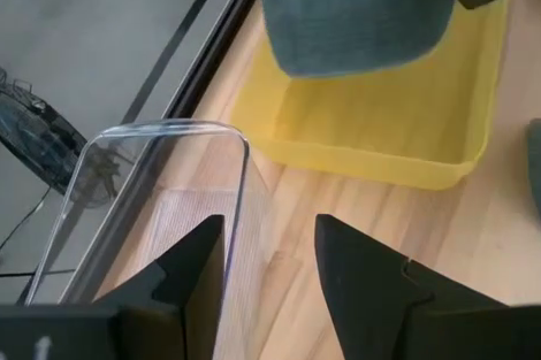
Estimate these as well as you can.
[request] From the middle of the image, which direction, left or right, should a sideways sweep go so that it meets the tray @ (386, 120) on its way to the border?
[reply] right
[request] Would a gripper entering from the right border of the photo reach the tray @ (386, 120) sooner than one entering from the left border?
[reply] yes
